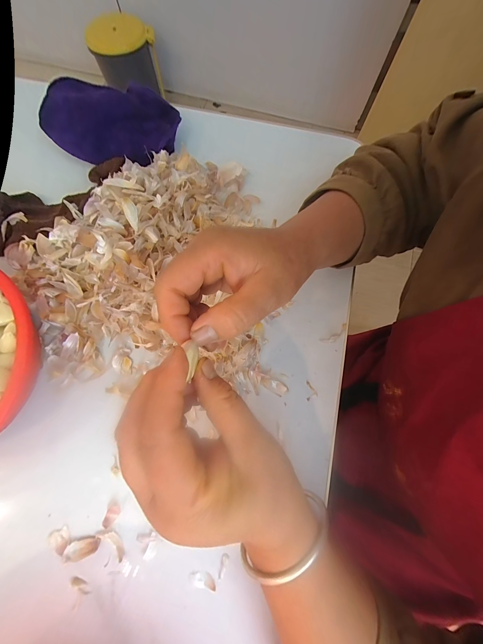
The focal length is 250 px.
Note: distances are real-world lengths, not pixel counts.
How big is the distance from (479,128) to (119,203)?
32.6cm

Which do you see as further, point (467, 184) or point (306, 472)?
point (306, 472)

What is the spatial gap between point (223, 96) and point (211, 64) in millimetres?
202

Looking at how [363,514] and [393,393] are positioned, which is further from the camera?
[363,514]

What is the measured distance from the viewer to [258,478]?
0.138 meters

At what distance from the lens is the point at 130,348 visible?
282mm

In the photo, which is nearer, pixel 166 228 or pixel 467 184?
pixel 467 184

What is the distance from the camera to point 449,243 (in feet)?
0.699

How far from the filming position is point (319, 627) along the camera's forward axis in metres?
0.158

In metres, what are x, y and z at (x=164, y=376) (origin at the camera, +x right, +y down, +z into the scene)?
(-0.040, 0.028, 0.133)

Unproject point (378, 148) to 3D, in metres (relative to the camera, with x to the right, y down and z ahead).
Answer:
(0.134, -0.170, 0.251)

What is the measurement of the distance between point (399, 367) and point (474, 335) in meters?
0.094

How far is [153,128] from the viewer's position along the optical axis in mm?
308

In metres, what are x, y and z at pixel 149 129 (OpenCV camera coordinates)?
(-0.110, -0.232, 0.307)

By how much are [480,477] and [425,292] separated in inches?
6.09

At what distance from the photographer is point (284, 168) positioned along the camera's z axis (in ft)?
1.525

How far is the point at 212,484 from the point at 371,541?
1.359 feet

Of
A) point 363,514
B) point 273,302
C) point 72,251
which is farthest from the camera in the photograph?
point 363,514

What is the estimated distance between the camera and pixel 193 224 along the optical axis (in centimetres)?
30.2

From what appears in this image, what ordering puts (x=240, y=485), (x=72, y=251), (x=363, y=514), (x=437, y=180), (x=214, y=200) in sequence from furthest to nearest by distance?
(x=363, y=514) > (x=214, y=200) > (x=72, y=251) > (x=437, y=180) > (x=240, y=485)

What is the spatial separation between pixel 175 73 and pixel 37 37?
0.664 meters

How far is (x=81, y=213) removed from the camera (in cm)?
28.5

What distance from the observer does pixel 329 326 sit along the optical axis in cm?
29.6
